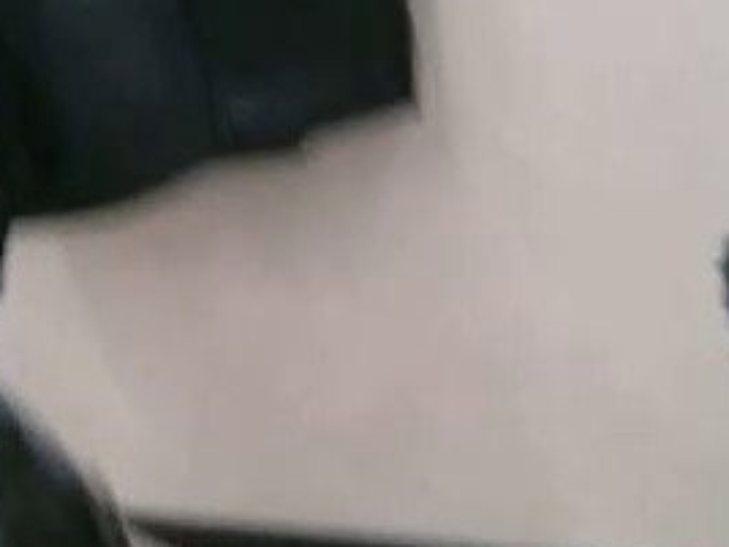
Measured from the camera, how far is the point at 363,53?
0.421 m

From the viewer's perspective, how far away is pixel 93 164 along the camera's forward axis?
411 millimetres

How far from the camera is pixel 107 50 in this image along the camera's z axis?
0.396 metres

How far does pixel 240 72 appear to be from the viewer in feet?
1.366
